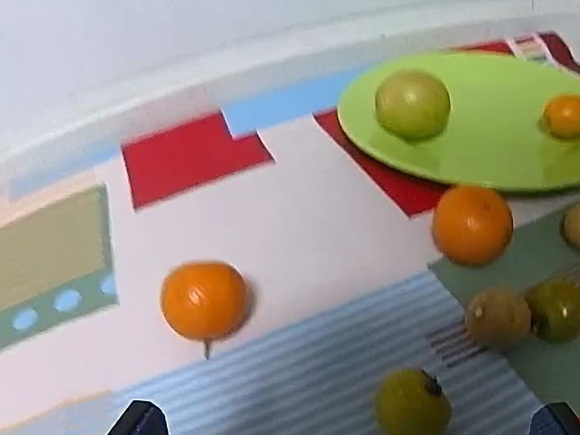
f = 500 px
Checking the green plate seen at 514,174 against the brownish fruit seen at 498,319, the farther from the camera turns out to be the green plate.
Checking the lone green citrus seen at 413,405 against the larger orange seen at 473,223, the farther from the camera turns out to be the larger orange.
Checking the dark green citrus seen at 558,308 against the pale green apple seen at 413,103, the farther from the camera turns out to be the pale green apple.
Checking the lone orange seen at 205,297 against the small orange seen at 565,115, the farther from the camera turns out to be the small orange.
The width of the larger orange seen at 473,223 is 41 millimetres.
